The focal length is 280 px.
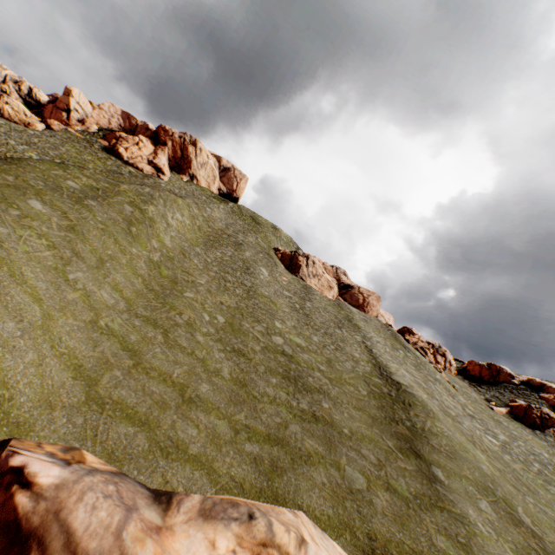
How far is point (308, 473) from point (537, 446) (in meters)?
37.4

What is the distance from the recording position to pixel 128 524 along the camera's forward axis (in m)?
5.75

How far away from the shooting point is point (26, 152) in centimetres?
3756

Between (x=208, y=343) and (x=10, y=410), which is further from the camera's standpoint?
(x=208, y=343)

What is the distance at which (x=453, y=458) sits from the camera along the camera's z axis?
18734mm

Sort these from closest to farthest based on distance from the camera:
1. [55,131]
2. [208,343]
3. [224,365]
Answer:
[224,365], [208,343], [55,131]

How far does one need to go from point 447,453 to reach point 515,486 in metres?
6.93

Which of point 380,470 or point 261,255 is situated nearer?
point 380,470

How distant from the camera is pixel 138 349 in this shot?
15055 mm

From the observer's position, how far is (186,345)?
59.5 feet

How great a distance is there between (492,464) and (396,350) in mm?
18475

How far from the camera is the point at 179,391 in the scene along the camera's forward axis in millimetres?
14172

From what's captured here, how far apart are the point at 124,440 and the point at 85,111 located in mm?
74140

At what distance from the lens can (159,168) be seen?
58.5 metres

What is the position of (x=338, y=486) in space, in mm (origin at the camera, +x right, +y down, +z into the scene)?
(2893, 9870, 13133)

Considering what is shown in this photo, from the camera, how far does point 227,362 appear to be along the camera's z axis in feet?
62.3

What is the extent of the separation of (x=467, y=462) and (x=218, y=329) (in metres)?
20.1

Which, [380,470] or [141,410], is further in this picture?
[380,470]

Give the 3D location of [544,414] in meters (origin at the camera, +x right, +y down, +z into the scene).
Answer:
(38.23, 19.58, 39.78)

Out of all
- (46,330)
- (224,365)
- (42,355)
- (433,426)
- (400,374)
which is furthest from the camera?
(400,374)

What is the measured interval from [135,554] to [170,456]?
5664 millimetres

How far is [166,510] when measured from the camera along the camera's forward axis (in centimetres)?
718

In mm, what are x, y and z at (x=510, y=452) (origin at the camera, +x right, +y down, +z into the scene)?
(23284, 17474, 27750)
